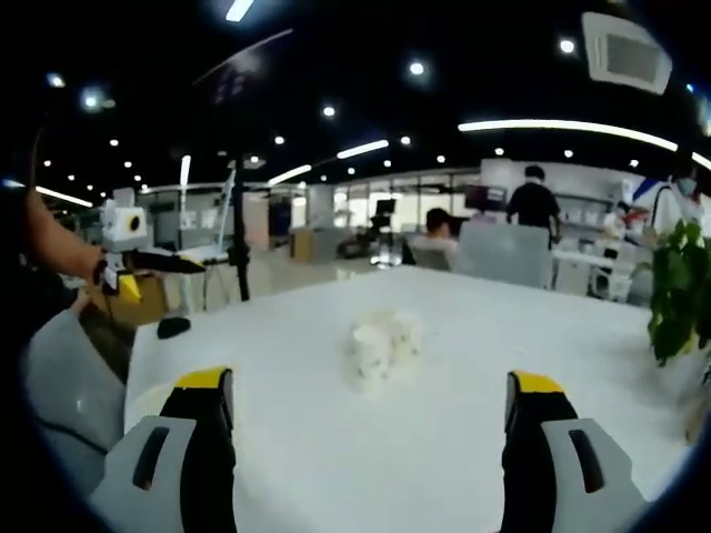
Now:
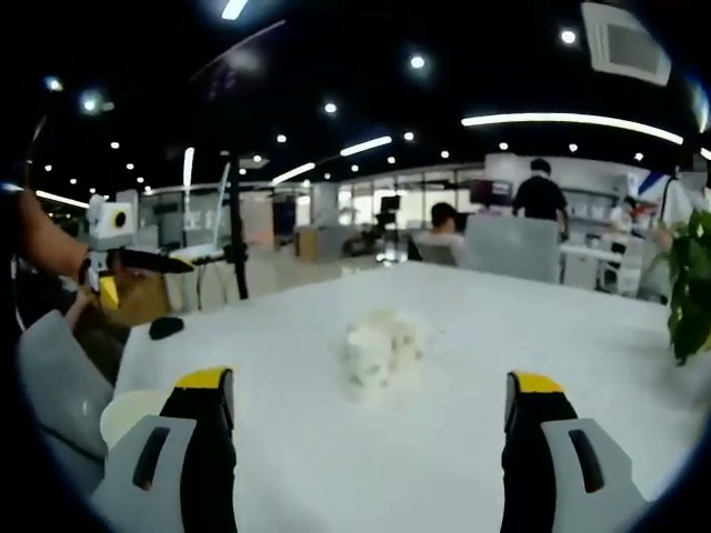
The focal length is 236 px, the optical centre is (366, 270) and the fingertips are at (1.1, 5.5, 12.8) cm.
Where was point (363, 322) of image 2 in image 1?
[365, 321]
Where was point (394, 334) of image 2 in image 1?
[393, 334]
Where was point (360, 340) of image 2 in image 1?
[362, 337]
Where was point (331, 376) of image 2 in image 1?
[331, 375]
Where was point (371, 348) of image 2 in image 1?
[372, 344]
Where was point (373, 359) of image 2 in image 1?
[373, 355]
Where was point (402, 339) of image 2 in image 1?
[400, 338]
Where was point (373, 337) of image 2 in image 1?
[374, 335]
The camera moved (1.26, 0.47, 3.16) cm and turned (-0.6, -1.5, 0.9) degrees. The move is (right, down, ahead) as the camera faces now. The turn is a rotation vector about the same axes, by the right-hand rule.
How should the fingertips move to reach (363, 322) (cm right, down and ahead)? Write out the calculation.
Match in image 1: (365, 321)
Lens distortion: small
With the camera's turn undone = (365, 321) rotated by (0.6, 1.5, -0.9) degrees = (372, 318)
Parallax in x = 372 - 363 = 9 px, too small to triangulate
Estimated depth ≈ 31.6 cm
Right of the camera = (x - centre x) × depth / focal length = (363 - 366) × 31.6 / 236 = -0.4 cm
Down from the camera = (y - centre y) × depth / focal length = (322 - 270) × 31.6 / 236 = 7.0 cm
Offset = (right, down, depth) - fingertips = (-0.4, 7.0, 31.6) - (1.1, 5.5, 12.8) = (-1.5, 1.5, 18.8) cm
If I closed now, would that point be between the fingertips? no
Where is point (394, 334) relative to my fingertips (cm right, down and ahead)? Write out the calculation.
Match in image 1: (393, 334)
Lens distortion: small
With the camera's turn undone = (393, 334) rotated by (0.6, 1.5, -0.9) degrees = (400, 331)
Parallax in x = 400 - 394 = 6 px, too small to triangulate
Estimated depth ≈ 29.4 cm
Right of the camera ≈ 3.6 cm
Down from the camera ≈ 8.3 cm
Offset = (right, down, depth) - fingertips = (3.6, 8.3, 29.4) - (1.1, 5.5, 12.8) = (2.5, 2.8, 16.6) cm
If I closed now, would that point be between the fingertips? no
